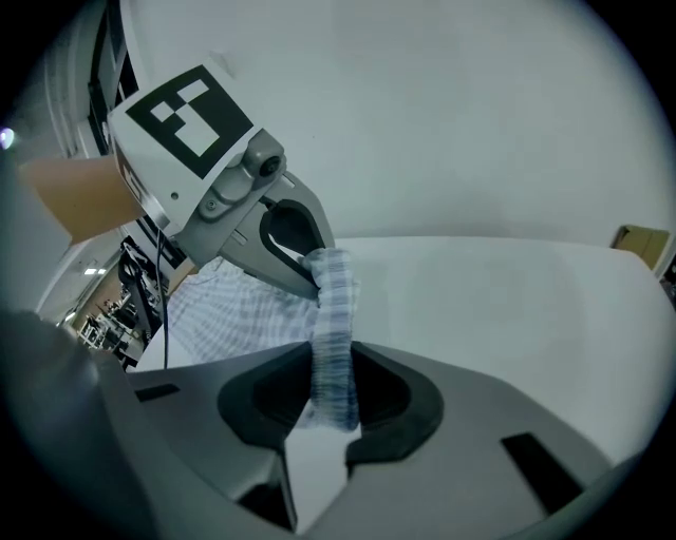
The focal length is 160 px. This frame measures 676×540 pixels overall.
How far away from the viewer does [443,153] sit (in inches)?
8.77

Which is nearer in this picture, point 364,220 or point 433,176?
point 433,176

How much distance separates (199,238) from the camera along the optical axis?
79 millimetres

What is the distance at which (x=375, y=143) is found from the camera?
25.3 centimetres

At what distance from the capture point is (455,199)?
0.884ft

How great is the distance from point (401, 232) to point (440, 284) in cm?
21.7

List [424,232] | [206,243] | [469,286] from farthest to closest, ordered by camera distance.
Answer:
[424,232], [469,286], [206,243]

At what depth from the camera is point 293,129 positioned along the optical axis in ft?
0.888

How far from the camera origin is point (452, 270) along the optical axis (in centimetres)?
18.1

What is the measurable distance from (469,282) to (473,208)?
8.71 inches

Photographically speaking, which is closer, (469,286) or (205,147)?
(205,147)

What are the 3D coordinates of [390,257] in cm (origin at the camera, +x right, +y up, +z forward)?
(8.7, 1.3, 24.1)

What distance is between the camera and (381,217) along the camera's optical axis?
35.4 cm

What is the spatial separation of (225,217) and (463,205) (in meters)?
0.397

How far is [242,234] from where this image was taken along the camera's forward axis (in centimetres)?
9.8

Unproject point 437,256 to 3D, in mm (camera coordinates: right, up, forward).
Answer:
(149, 13, 207)

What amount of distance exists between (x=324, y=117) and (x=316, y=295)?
33.1 cm
